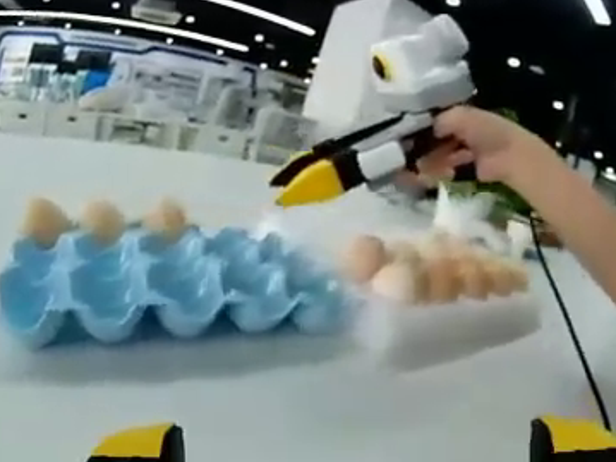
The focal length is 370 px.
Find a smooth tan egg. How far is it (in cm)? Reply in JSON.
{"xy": [397, 285], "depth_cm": 26.9}
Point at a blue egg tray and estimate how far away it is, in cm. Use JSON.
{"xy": [141, 285], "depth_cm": 18.2}
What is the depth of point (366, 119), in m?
3.36
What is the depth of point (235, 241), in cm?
29.2
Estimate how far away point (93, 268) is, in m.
0.18
